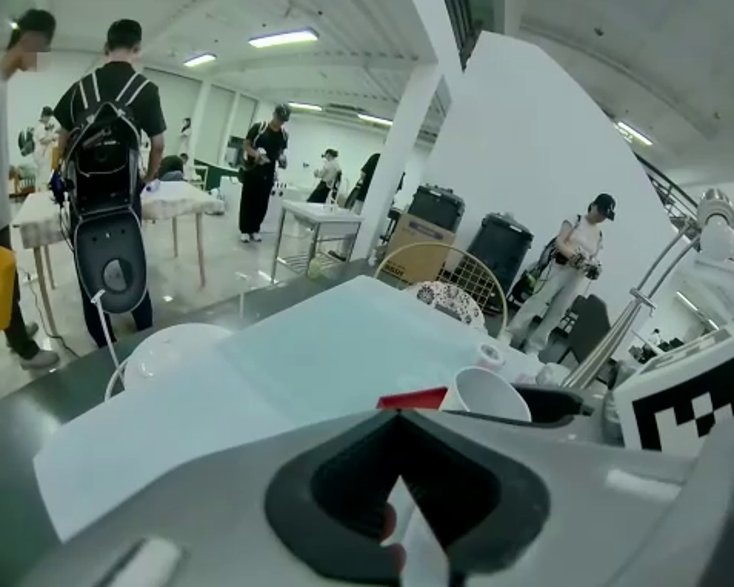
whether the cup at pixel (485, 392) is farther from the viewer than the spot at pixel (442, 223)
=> No.
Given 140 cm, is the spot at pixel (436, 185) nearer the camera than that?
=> No.
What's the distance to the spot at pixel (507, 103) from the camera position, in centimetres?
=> 213 cm.
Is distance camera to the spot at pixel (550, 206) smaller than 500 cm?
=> Yes.
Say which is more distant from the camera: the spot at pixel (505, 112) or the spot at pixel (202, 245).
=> The spot at pixel (505, 112).
